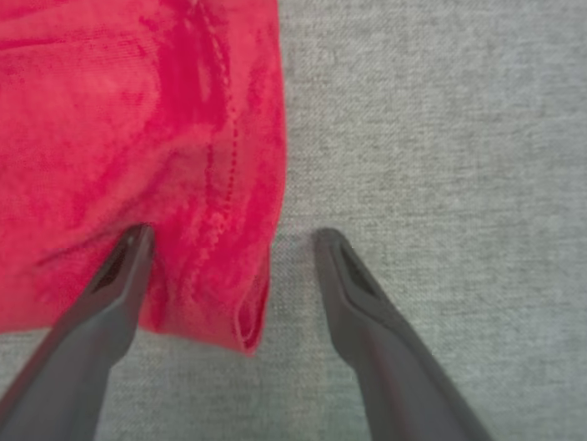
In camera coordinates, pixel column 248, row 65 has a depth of nine centimetres.
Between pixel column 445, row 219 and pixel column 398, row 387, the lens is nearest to pixel column 398, row 387.
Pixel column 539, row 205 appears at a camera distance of eleven centimetres.
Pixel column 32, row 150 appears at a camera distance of nine centimetres.
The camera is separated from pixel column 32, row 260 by nine centimetres.
